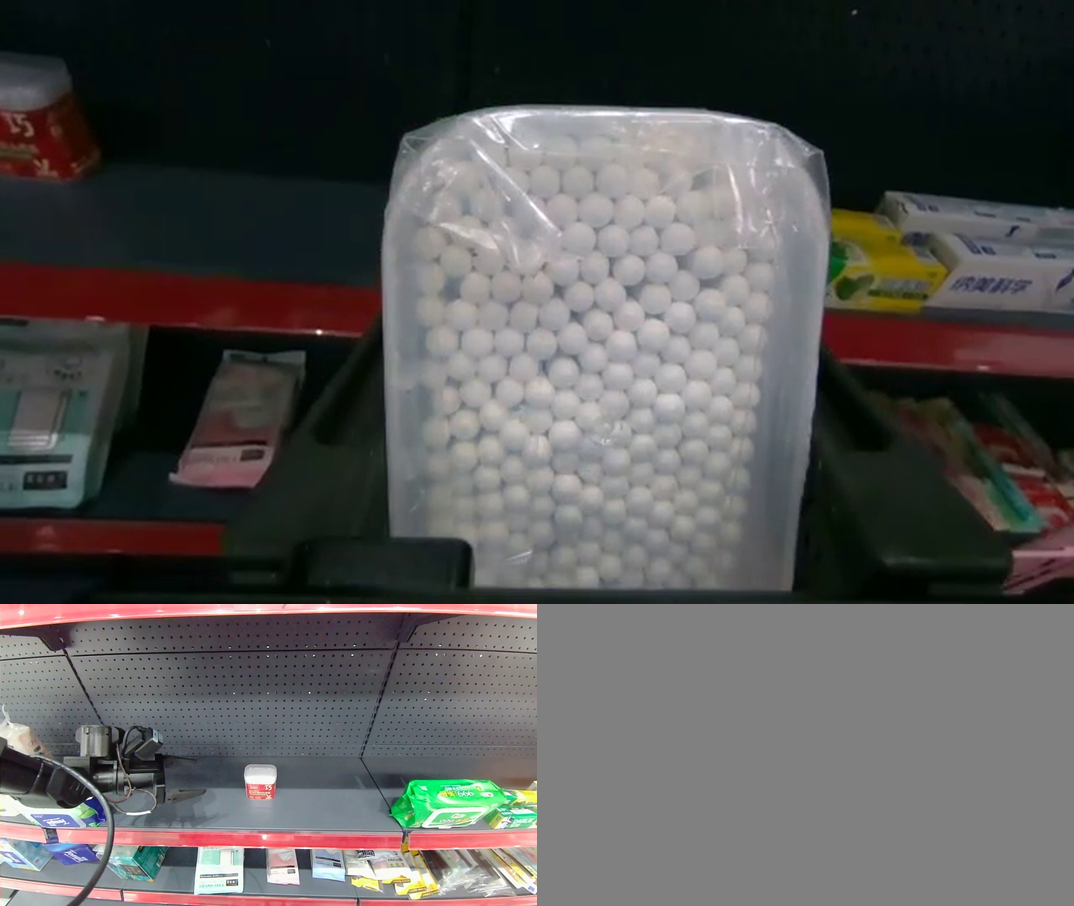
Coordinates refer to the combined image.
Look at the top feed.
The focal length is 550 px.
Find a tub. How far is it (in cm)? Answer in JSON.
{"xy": [43, 115], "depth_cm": 42.9}
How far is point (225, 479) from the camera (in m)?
0.697
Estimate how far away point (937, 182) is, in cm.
69.9
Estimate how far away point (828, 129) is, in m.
0.655
